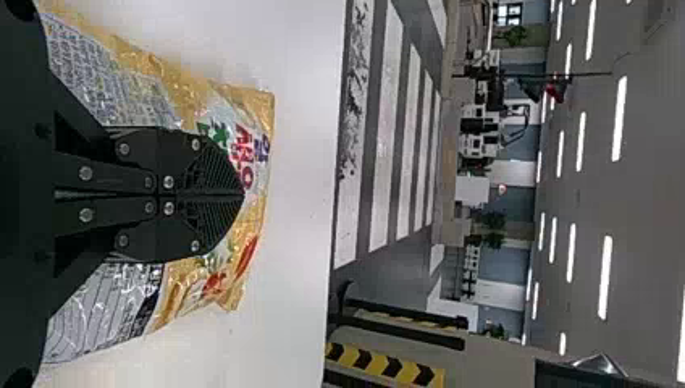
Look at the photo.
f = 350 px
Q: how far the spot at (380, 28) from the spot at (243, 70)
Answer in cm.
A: The distance is about 292.5 cm.
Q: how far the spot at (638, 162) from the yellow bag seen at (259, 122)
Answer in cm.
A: The distance is about 560.5 cm.
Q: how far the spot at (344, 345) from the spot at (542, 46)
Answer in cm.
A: The distance is about 1430.0 cm.
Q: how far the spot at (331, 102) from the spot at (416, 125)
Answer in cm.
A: The distance is about 411.9 cm.
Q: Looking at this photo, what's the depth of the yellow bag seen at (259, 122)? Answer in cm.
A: I'd say 33.3 cm.
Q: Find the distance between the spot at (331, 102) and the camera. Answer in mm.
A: I'd estimate 499 mm.
